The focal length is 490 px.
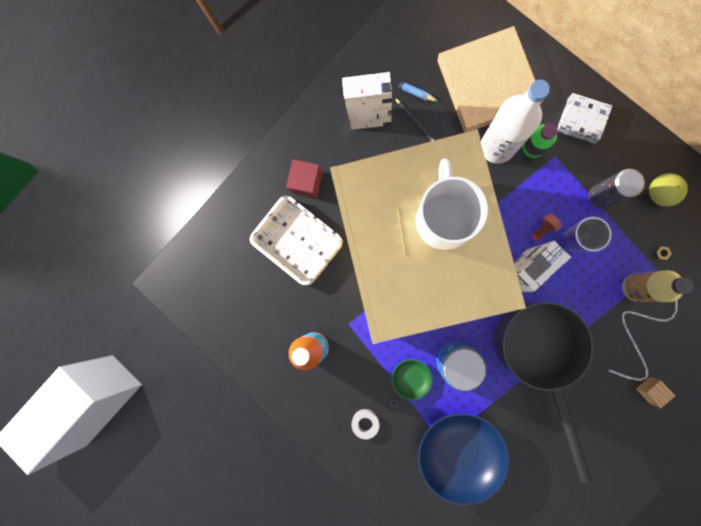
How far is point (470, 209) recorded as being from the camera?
753 millimetres

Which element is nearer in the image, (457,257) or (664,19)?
(457,257)

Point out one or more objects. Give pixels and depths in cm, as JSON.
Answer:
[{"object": "tray", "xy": [296, 240], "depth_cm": 109.0}, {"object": "bowl", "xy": [463, 458], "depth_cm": 102.7}, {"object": "mug", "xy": [450, 210], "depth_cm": 75.6}]

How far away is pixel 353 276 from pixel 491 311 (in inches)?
15.55

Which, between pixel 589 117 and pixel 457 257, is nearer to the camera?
pixel 457 257

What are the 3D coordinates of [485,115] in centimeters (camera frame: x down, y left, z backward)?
(-31.7, -29.0, -104.2)

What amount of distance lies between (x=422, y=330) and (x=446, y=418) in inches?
13.71

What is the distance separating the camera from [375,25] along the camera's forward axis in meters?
1.110

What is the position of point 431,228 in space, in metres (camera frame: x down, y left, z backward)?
(-0.054, -0.126, -0.757)

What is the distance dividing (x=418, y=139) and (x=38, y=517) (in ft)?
6.727

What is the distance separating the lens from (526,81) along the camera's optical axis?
1.040 meters

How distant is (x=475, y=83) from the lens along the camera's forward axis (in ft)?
3.440

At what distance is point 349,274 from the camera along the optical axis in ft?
3.537

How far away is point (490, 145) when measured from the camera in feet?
3.265

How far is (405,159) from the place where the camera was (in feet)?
2.529

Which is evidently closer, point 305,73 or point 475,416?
point 475,416

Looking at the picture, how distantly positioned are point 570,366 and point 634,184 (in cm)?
37.9

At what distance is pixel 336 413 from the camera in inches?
41.76
